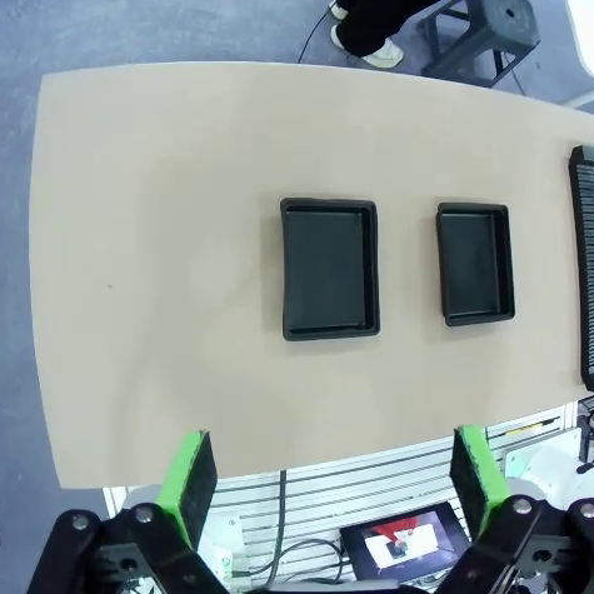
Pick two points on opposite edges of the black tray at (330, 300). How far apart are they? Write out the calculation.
Actual size ≈ 19.0 cm
Edges: (328, 201), (331, 338)
Apparent size = √((331 - 328)² + (338 - 201)²) = 137 px
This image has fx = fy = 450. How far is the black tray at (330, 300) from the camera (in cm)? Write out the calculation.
Depth = focal length · actual size / apparent size = 450 · 19.0 / 137 = 62.4 cm
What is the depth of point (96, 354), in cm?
54.4
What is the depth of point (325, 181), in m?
0.634
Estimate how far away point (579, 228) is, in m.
0.777
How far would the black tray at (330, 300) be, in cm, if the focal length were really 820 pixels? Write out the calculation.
Depth = focal length · actual size / apparent size = 820 · 19.0 / 137 = 113.7 cm
